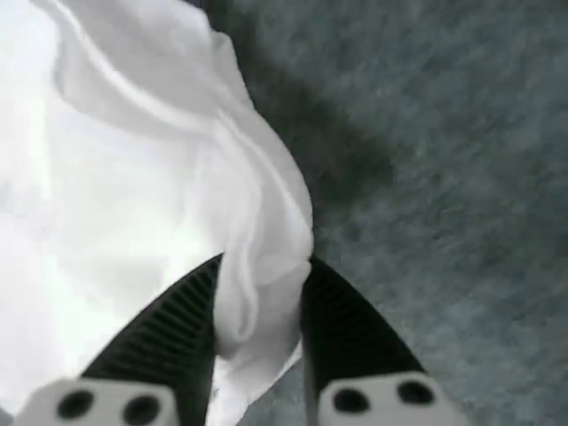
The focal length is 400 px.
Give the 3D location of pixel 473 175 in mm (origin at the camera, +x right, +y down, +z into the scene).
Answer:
(61, -10, 127)

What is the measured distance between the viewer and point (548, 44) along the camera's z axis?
0.111m

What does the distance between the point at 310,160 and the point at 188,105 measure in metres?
0.042

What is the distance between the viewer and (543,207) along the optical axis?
0.416 feet

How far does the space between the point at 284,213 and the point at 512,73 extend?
76 millimetres

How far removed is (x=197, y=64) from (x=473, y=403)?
158 mm

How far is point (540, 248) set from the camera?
13.1 cm

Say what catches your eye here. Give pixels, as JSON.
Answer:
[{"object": "white shirt", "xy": [134, 177]}]

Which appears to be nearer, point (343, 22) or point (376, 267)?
point (343, 22)

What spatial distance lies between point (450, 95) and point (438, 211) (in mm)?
37

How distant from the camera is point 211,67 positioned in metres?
0.119

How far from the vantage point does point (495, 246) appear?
13.3 cm

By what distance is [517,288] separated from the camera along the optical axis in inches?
5.41

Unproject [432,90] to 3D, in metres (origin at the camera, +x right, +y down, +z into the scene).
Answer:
(0.045, -0.035, 0.120)

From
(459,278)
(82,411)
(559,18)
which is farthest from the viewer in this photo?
(459,278)

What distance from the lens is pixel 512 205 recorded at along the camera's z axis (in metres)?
0.128

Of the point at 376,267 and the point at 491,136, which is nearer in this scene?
the point at 491,136

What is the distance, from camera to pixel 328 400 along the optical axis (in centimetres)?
7.4
